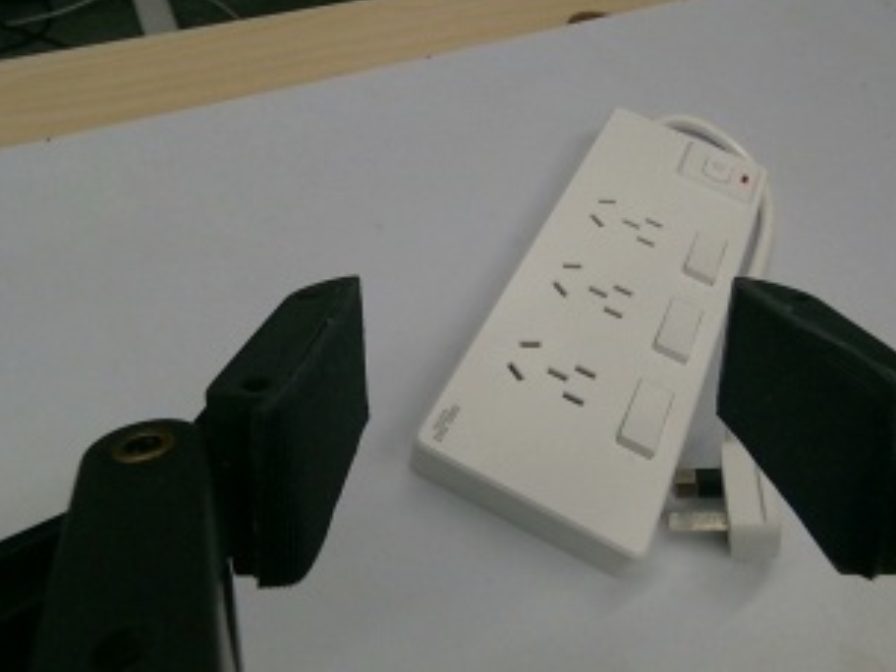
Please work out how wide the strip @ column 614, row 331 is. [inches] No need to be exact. Close to 3 inches.
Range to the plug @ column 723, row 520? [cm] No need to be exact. Around 23 centimeters.
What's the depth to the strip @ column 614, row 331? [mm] About 252 millimeters.
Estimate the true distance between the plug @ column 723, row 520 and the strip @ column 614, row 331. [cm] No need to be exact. The distance is about 8 centimeters.
